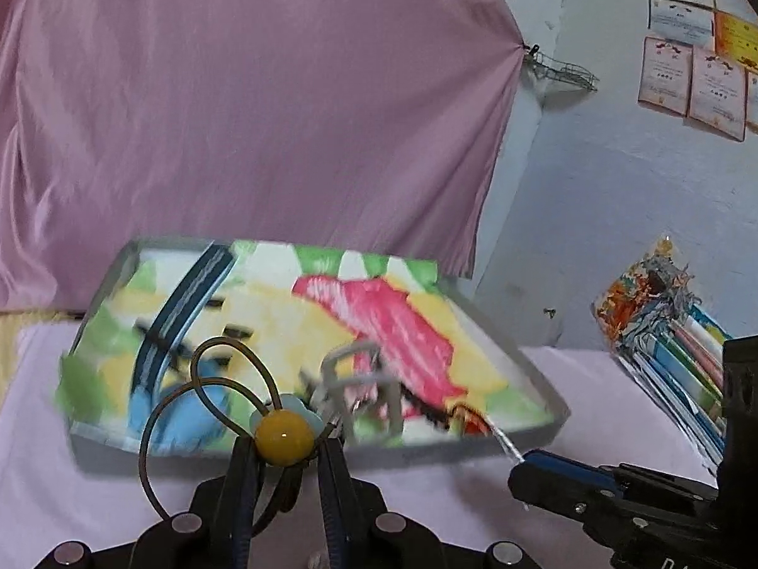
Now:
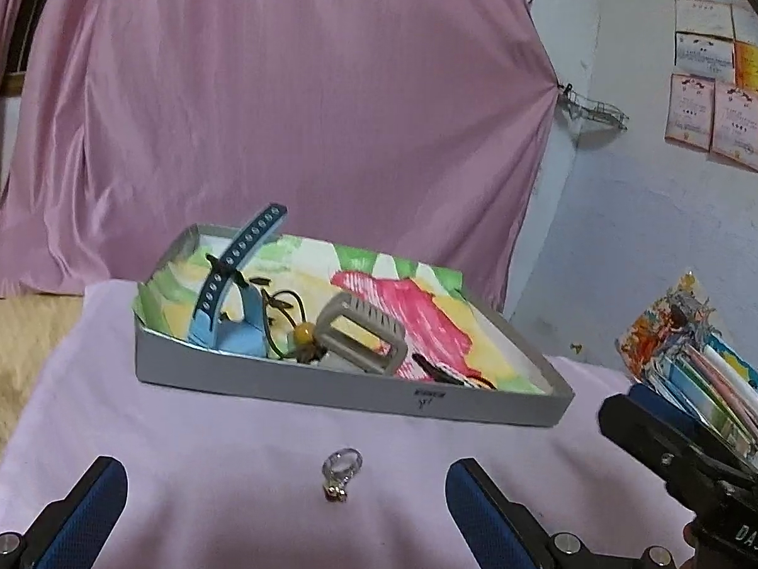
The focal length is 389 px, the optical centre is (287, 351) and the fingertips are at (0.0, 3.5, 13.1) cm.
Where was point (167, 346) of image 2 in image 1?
[102, 446]
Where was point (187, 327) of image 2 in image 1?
[126, 398]
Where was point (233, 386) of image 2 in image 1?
[186, 474]
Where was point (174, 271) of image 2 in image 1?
[111, 307]
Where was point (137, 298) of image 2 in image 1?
[61, 385]
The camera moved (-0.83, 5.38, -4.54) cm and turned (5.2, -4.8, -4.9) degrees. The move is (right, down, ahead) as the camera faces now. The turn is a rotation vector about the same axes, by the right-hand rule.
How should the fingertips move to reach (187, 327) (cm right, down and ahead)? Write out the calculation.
Match in image 1: (126, 398)
Lens distortion: small
With the camera's turn undone = (126, 398) rotated by (-5.2, 4.8, 4.9) degrees = (156, 420)
Shift in y = 420 - 327 = 93 px
Pixels from centre = 420 - 351 = 69 px
Depth = (focal length · move down - pixels from centre · move ahead) / shift = (389 · 5.38 - 69 · (-4.54)) / 93 = (2092.82 - (-313.26)) / 93 = 2406.08 / 93 = 25.9 cm
Right of the camera ≈ -6.8 cm
Down from the camera ≈ -1.6 cm
Offset = (right, down, depth) - fingertips = (-6.8, -1.6, 25.9) - (0.0, 3.5, 13.1) = (-6.8, -5.1, 12.8) cm
Between the fingers? no
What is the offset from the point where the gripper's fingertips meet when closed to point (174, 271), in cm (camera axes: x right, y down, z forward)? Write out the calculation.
Match in image 1: (111, 307)
Lens distortion: small
With the camera's turn undone = (111, 307) rotated by (-5.2, 4.8, 4.9) degrees = (153, 330)
Shift in y = 330 - 271 = 59 px
Pixels from centre = 330 - 351 = -21 px
Depth = (focal length · move down - pixels from centre · move ahead) / shift = (389 · 5.38 - (-21) · (-4.54)) / 59 = (2092.82 - 95.34) / 59 = 1997.48 / 59 = 33.9 cm
Right of the camera ≈ -10.4 cm
Down from the camera ≈ -7.3 cm
Offset = (right, down, depth) - fingertips = (-10.4, -7.3, 33.9) - (0.0, 3.5, 13.1) = (-10.4, -10.8, 20.8) cm
Between the fingers? no
